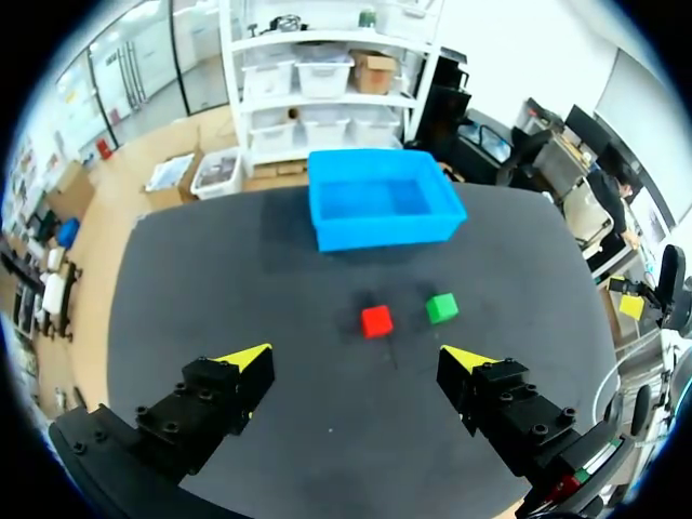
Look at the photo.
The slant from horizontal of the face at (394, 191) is 2 deg.
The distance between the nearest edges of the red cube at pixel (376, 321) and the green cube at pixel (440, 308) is 6.4 cm.
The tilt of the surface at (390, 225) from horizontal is 85 deg.
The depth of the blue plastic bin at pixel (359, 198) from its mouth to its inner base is 7.0 cm.
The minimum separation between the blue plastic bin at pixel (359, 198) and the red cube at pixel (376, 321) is 9.7 cm.
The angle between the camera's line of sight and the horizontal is 60 deg.
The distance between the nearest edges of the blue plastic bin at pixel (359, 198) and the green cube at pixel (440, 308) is 9.4 cm.
